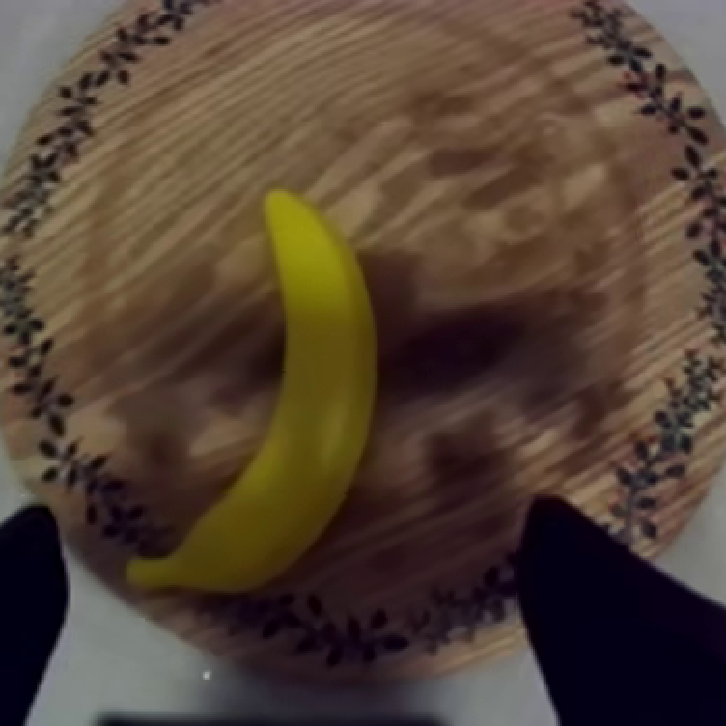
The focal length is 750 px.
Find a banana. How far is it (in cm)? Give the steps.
Pixel: (298, 416)
Endpoints: (215, 591), (345, 244)
Size in pixels = √((345 - 215)² + (591 - 244)²) = 371 px
Real size ≈ 12.1 cm
Distance from the camera = focal length × real size / size in pixels = 750 × 12.1 / 371 = 24.5 cm
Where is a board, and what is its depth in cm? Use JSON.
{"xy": [522, 232], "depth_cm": 26.5}
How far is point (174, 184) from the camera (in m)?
0.283
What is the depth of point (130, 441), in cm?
26.9
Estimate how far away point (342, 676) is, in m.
0.242
